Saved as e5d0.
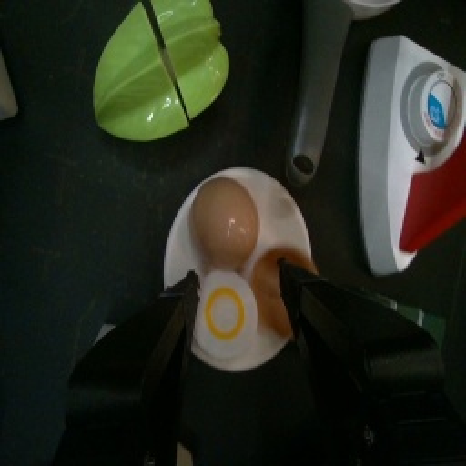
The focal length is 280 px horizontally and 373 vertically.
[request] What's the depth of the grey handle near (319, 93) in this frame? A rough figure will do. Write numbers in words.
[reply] One hundred sixty-three millimetres
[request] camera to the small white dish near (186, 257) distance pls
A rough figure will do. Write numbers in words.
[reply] One hundred eighty-one millimetres
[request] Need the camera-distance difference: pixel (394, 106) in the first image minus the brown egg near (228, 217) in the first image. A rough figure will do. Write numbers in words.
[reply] Thirty-five millimetres
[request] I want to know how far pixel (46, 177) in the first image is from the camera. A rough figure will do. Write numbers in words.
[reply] One hundred sixty-eight millimetres
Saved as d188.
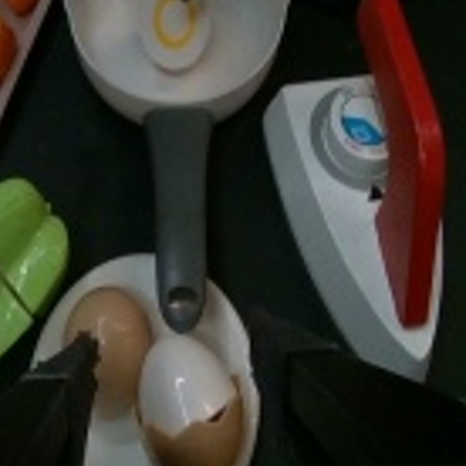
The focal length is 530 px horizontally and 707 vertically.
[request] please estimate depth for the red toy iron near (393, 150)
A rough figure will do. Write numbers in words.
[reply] Two hundred thirty-three millimetres
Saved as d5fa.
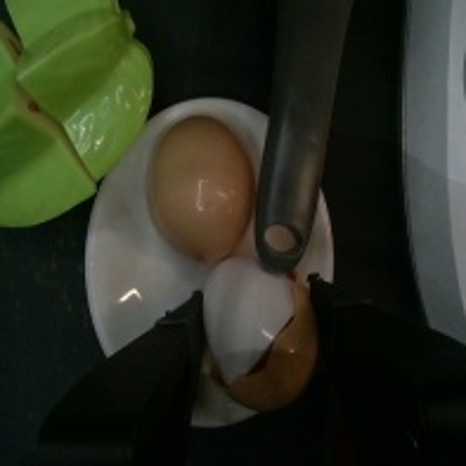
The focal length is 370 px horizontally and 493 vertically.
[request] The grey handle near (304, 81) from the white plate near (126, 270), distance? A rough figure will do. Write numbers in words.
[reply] Eighty-six millimetres
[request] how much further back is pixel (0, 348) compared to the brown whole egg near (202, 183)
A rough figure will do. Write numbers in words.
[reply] Twenty-four millimetres
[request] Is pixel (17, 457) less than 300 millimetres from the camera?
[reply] Yes
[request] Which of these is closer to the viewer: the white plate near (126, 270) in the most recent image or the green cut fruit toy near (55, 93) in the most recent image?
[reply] The green cut fruit toy
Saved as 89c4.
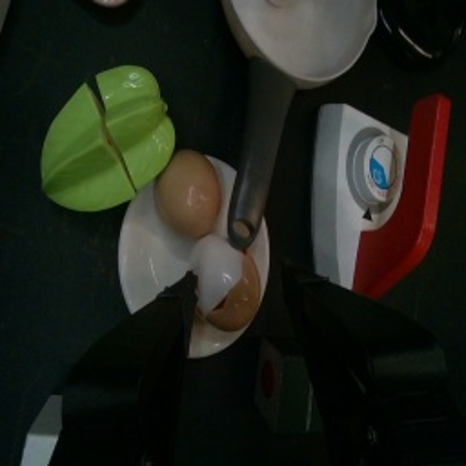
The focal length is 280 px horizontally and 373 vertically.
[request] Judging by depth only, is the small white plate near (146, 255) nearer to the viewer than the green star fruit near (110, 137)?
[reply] No
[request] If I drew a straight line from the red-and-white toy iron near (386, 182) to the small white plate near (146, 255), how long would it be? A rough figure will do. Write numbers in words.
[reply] One hundred seventy-three millimetres
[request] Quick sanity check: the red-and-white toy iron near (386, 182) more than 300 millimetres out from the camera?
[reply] No
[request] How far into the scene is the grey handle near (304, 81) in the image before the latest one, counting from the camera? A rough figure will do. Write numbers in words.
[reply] One hundred twenty-three millimetres
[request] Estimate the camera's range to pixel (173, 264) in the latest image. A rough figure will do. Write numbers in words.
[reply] One hundred eighty-eight millimetres
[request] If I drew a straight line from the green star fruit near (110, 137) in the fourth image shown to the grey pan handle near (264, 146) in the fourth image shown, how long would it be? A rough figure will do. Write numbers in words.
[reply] Eighty-seven millimetres
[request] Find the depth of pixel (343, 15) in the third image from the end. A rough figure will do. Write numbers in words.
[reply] Three hundred forty-nine millimetres
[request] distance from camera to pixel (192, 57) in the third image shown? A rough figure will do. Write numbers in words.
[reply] One hundred fifty-seven millimetres
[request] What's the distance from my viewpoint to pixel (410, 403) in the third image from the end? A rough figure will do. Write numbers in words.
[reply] Ninety-four millimetres
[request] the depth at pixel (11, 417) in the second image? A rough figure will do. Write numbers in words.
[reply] Ninety-three millimetres
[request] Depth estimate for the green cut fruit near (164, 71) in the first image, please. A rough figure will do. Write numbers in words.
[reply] One hundred forty millimetres
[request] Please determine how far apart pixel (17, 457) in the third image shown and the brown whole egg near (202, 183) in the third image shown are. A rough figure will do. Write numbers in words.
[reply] One hundred seventeen millimetres
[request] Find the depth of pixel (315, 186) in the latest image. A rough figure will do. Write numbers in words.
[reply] Two hundred seventeen millimetres
